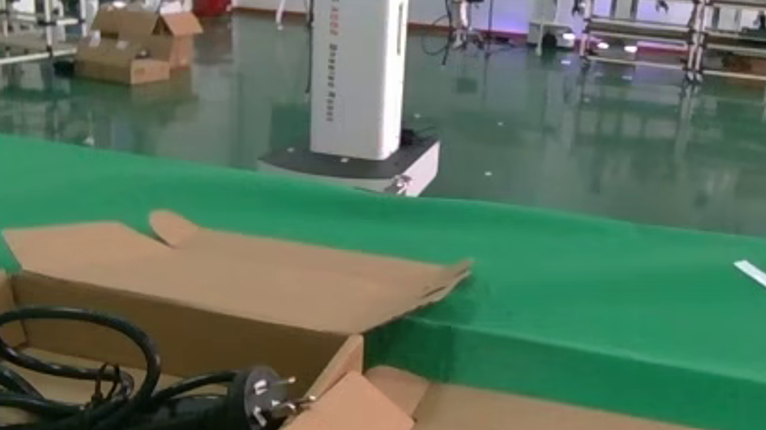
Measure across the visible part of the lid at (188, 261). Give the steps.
Real size ≈ 30.7 cm
Opposite edges: (8, 231), (427, 303)
Size in the image = √((427 − 8)² + (303 − 231)²) = 425 px
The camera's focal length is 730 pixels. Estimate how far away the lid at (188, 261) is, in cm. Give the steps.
Distance = focal length × real size / size in the image = 730 × 30.7 / 425 = 52.7 cm
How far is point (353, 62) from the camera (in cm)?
249.9
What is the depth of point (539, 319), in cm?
56.1
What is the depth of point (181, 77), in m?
4.784
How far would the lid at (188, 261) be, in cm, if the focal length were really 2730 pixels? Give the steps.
Distance = focal length × real size / size in the image = 2730 × 30.7 / 425 = 197.2 cm
